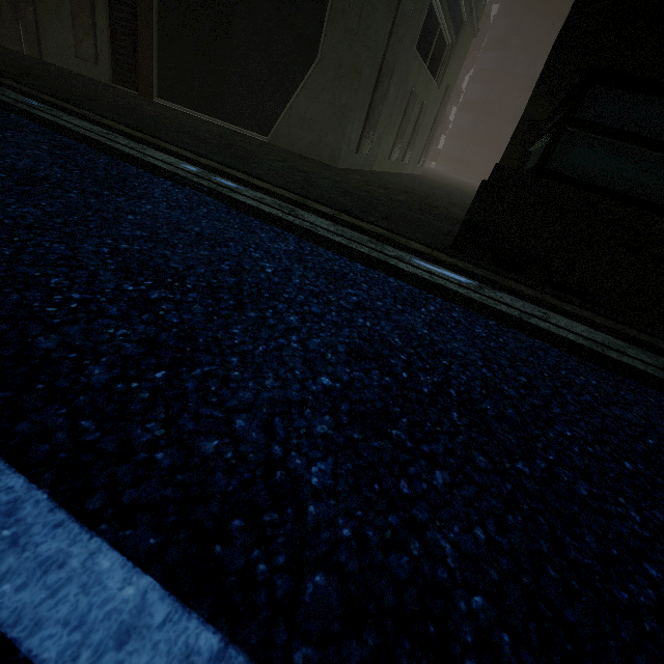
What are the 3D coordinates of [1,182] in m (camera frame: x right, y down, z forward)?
(-2.15, -0.98, 2.16)

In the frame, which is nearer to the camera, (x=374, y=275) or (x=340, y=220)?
(x=374, y=275)

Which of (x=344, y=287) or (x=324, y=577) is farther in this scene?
(x=344, y=287)

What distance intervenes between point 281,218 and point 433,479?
2.85 meters

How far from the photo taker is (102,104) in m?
6.18

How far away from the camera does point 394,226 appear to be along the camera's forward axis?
4273mm

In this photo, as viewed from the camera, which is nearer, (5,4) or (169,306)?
(169,306)

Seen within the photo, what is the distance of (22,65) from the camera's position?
785 cm

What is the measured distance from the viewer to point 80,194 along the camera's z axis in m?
2.36

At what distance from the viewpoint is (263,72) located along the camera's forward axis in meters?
8.48

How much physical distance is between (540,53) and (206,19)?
42.2m

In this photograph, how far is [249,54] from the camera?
8.45 m

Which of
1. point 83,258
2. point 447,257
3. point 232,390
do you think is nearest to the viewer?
point 232,390

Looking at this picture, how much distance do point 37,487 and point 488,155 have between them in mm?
48986

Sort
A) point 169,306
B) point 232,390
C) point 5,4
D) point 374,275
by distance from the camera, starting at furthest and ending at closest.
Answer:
point 5,4, point 374,275, point 169,306, point 232,390

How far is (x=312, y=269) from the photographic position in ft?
7.90

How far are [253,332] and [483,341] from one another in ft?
4.94

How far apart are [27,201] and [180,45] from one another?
10.2 metres

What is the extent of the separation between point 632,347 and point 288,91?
9.06m

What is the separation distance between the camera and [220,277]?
191cm

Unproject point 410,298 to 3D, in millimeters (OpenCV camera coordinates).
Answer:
(582, -251, 2469)

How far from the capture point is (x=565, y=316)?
330 cm

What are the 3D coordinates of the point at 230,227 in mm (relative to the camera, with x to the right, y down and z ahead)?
(-811, -835, 2660)
